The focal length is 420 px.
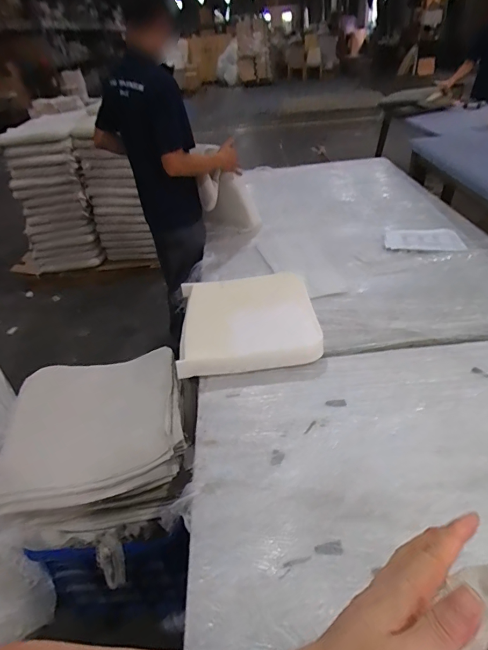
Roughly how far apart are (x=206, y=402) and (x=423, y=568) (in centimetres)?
84.6

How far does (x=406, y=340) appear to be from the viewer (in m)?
1.25

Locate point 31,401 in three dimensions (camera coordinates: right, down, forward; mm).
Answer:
(-704, 254, 1382)

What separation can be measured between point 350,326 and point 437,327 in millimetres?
255

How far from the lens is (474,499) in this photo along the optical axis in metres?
0.80

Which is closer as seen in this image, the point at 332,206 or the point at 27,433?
the point at 27,433

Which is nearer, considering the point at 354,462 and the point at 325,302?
the point at 354,462

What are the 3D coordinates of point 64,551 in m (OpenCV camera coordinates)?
(-0.472, 0.596, 1.095)

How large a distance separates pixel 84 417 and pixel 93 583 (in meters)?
0.48

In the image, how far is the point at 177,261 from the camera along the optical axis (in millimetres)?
2002

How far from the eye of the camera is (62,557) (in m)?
1.10

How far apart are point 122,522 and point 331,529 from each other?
607 mm

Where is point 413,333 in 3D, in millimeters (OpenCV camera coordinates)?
(508, 27, 1256)

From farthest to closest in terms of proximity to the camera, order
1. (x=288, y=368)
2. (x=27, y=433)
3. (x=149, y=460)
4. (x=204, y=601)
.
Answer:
(x=27, y=433) → (x=288, y=368) → (x=149, y=460) → (x=204, y=601)

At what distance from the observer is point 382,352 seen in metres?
1.21

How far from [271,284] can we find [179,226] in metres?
0.69

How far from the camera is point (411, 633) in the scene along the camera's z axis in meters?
0.26

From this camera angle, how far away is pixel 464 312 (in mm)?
1287

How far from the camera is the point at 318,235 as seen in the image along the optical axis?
189.6 cm

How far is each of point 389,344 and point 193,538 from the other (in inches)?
30.22

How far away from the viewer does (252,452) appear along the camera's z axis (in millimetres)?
964

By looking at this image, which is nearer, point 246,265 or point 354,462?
point 354,462

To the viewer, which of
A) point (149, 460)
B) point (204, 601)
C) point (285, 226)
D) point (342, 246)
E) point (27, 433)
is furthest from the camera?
point (285, 226)
